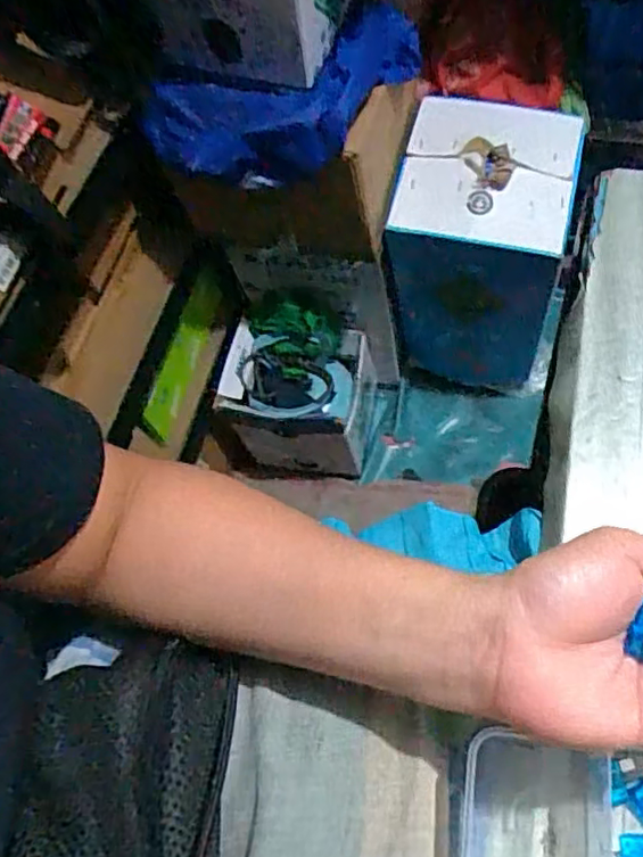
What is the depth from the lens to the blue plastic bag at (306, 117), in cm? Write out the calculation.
Opposite edges: (155, 156), (420, 55)
Physical size parallel to the image plane ≈ 32.7 cm
Size in the image = √((420 − 155)² + (156 − 55)²) = 284 px
Focal length ≈ 680 px
Depth = focal length × physical size ÷ size in the image = 680 × 32.7 ÷ 284 = 78.3 cm
